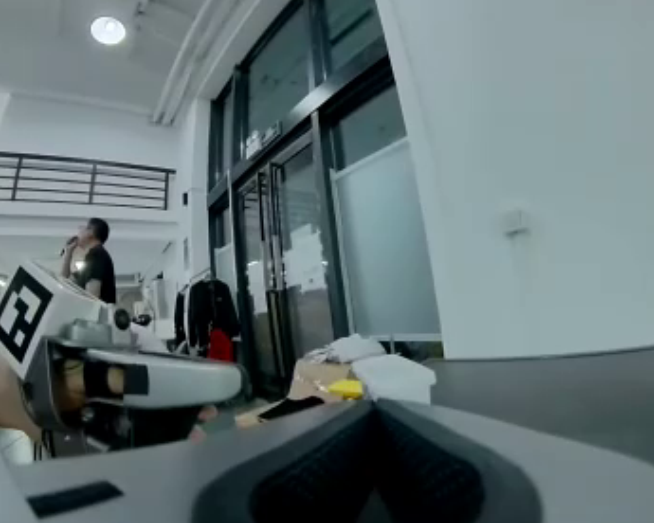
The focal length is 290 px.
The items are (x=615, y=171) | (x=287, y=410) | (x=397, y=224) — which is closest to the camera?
(x=615, y=171)

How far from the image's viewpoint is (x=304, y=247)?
241.8cm

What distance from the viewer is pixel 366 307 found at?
1948 mm

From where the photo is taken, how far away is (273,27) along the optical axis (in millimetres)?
3053

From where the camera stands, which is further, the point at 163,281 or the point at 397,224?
the point at 163,281

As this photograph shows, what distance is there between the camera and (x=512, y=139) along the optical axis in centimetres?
87.6

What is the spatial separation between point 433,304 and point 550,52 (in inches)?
52.92

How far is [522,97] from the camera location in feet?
2.715

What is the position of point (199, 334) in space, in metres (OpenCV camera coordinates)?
(-1.359, 0.766, 2.938)

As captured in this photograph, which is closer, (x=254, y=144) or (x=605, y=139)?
(x=605, y=139)

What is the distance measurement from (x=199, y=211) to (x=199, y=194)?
0.834 feet

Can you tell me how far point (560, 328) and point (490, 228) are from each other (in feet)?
1.484

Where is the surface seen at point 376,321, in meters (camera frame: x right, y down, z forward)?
(0.327, 0.406, 1.884)

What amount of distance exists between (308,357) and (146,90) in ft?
17.376

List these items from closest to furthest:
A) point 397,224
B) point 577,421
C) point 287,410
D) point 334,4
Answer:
point 577,421
point 287,410
point 397,224
point 334,4

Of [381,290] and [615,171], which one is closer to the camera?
[615,171]

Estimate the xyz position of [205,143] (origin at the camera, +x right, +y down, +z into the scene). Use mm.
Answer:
(-1885, -1785, 4121)

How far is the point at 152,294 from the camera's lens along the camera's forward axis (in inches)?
176.74

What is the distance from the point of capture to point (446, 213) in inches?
43.60

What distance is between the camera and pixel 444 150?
1101mm

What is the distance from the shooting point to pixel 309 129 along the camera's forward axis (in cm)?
234.4

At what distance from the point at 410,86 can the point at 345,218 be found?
105.3cm

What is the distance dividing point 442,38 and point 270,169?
6.676 feet
